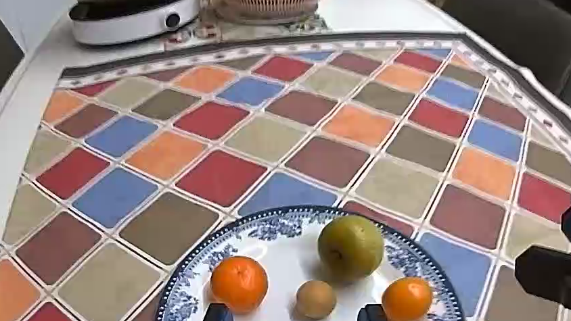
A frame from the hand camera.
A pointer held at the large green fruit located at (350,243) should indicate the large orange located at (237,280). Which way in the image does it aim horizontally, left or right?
left

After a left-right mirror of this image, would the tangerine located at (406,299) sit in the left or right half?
left

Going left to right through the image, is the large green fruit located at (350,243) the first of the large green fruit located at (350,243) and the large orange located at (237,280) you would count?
no

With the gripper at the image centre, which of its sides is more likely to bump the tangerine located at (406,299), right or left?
right

